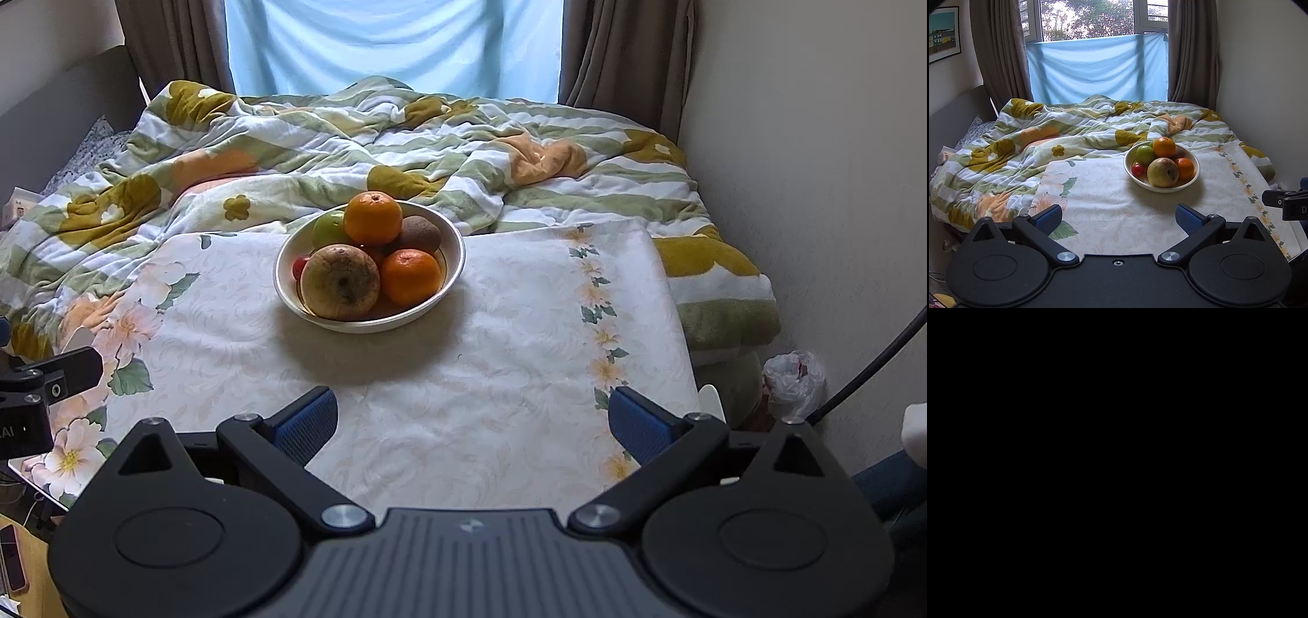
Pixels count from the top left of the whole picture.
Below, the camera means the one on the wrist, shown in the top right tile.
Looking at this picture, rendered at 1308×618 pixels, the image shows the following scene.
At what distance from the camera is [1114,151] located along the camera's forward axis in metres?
0.841

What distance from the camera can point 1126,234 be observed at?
31.9 centimetres

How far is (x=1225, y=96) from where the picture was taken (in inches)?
45.09

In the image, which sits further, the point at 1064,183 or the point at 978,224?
the point at 1064,183

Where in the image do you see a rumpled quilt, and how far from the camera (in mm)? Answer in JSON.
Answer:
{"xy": [1035, 146], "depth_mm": 832}

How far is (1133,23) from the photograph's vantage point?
1155 mm

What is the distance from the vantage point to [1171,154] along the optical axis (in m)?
0.414

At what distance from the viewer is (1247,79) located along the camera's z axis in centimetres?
82.9

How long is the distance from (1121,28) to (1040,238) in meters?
1.641

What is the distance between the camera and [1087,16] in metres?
1.088

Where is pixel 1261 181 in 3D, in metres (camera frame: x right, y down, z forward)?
(0.402, 0.046, 0.378)

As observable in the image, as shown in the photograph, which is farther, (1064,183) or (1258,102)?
(1258,102)

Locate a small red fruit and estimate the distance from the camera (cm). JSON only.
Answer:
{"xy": [1137, 170], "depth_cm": 42.0}

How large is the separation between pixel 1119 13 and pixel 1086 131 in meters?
1.131

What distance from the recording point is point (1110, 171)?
46.1 cm

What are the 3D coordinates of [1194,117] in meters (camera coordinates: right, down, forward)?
(0.502, -0.319, 1.066)

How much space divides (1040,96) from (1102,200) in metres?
1.488

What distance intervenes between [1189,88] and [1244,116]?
565mm

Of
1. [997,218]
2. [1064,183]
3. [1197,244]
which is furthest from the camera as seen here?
[997,218]
